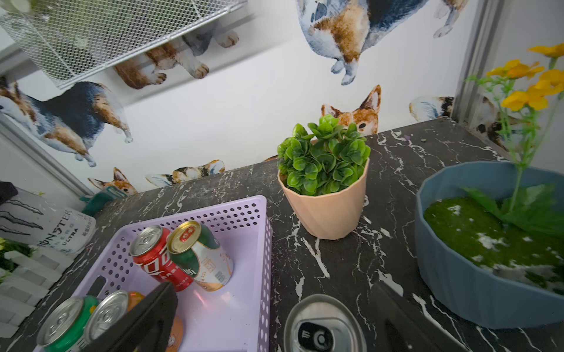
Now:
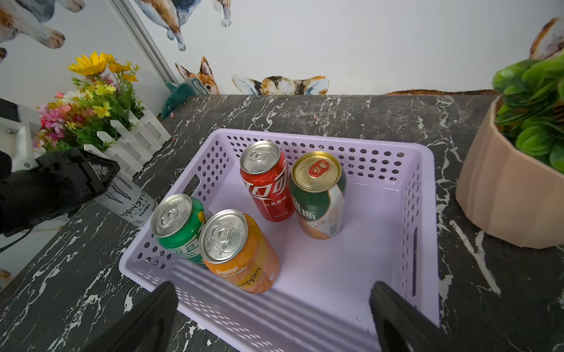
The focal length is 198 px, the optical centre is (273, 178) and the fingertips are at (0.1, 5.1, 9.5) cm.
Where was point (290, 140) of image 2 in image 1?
[183, 218]
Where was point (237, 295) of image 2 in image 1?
out of view
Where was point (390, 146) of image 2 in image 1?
[245, 201]
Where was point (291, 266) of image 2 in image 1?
[195, 326]
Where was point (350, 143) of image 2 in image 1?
[222, 206]
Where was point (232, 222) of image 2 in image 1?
[117, 302]
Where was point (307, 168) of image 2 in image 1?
[179, 236]
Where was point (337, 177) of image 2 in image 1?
[198, 235]
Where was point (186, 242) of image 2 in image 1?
[77, 341]
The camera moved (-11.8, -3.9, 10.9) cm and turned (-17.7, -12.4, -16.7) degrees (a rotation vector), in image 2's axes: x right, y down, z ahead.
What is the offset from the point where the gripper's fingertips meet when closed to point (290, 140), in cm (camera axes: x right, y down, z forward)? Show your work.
Match in image 1: (183, 218)
Lens distortion: small
Corrected for the turn = (183, 218) rotated by (17.7, 12.4, 16.7) degrees = (232, 136)
Shift in x = 232 - 290 = -58 px
Pixels from centre = 232 - 273 = -41 px
Depth = (focal length * move right - pixels from centre * move ahead) / shift = (198 * (-11.8) - (-41) * 10.9) / (-58) = (-2336.4 - (-446.9)) / (-58) = -1889.5 / (-58) = 32.6 cm
Right of the camera: about 2.8 cm
Down from the camera: about -5.8 cm
From the fingertips = (right, down, depth) - fingertips = (2.8, -5.8, 32.6) - (0.1, 5.1, 9.5) = (2.7, -10.9, 23.1) cm
Between the fingers? no
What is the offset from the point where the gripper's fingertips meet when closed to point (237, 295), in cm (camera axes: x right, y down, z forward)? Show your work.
Match in image 1: out of view, so can't triangulate
Estimated depth: about 27.8 cm
Right of the camera: about -5.0 cm
Down from the camera: about 15.4 cm
From the fingertips = (right, down, depth) - fingertips = (-5.0, 15.4, 27.8) - (0.1, 5.1, 9.5) = (-5.1, 10.3, 18.3) cm
Between the fingers? no
